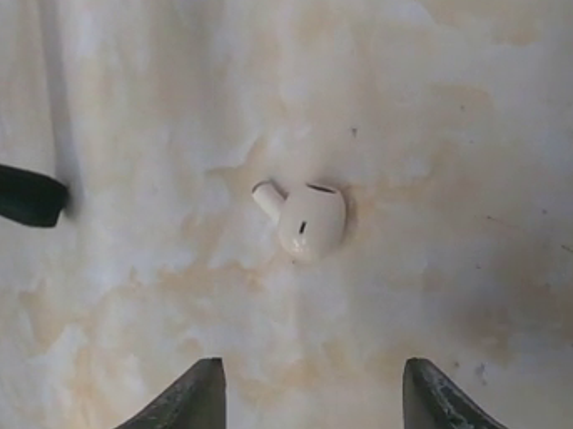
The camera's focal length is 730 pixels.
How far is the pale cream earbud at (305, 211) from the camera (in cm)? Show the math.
Real size ≈ 1.6 cm
Opposite edges: (277, 228), (338, 193)
Apparent size = √((338 − 277)² + (228 − 193)²) = 70 px
Depth = focal length × real size ÷ apparent size = 730 × 1.6 ÷ 70 = 16.7 cm
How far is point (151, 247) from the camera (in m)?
0.233
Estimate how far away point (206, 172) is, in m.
0.207
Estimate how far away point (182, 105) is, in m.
0.209
